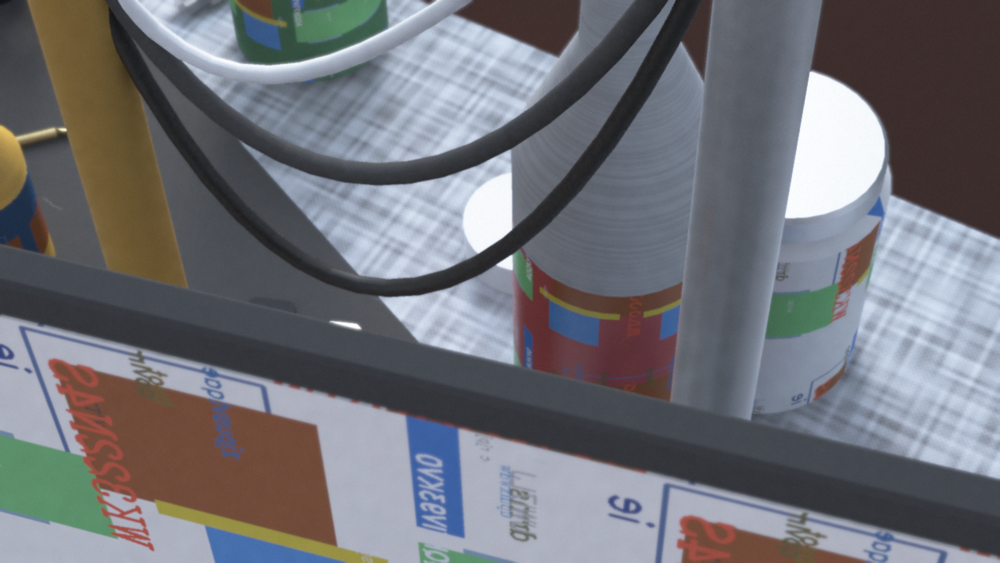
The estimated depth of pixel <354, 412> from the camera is 29.0 centimetres.
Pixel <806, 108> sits 72.0 centimetres from the camera.
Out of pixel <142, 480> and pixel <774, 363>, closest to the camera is pixel <142, 480>.
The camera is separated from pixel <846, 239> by 70.2 centimetres.
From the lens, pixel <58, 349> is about 30.2 centimetres away.
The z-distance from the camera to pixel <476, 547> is 31.3 centimetres.
